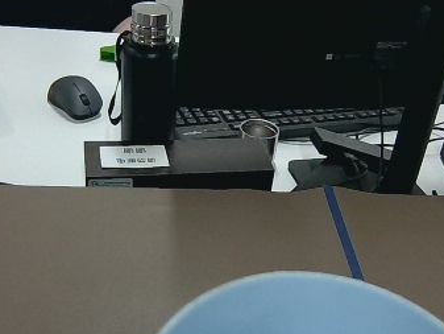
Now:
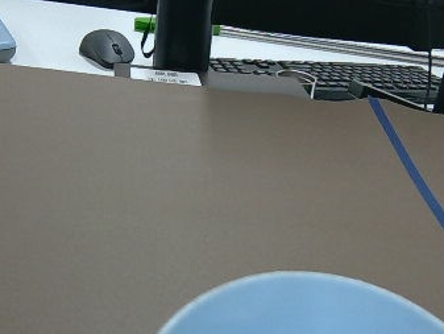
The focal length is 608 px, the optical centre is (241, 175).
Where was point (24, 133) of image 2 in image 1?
[7, 285]
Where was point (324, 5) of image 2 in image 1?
[282, 81]
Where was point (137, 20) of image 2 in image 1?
[103, 49]
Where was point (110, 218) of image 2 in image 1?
out of view
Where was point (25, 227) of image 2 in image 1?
out of view
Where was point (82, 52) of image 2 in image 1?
[50, 100]
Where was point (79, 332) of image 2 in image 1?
out of view
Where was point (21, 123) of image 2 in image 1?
[3, 270]
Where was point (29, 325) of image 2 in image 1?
out of view
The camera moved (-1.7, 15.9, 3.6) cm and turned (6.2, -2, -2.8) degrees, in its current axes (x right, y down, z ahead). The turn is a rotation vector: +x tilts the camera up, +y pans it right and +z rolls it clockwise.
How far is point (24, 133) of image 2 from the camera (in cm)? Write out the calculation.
Same point in image 1: (7, 285)
Lens distortion: small
Without the rotation = (7, 285) rotated by (-6.2, 2, 2.8) degrees = (19, 341)
Shift in y = 341 − 133 = 208 px
Pixels from centre = 341 − 175 = 166 px
Depth = (focal length × move down − pixels from centre × move ahead) / shift = (608 × 15.9 − 166 × 3.6) / 208 = (9667.2 − 597.6) / 208 = 9069.6 / 208 = 43.6 cm
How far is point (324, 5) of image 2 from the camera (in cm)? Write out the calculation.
Same point in image 1: (282, 81)
Lens distortion: small
Without the rotation = (282, 81) rotated by (-6.2, 2, 2.8) degrees = (306, 150)
Shift in y = 150 − 5 = 145 px
Pixels from centre = 150 − 175 = -25 px
Depth = (focal length × move down − pixels from centre × move ahead) / shift = (608 × 15.9 − (-25) × 3.6) / 145 = (9667.2 − (-90)) / 145 = 9757.2 / 145 = 67.3 cm
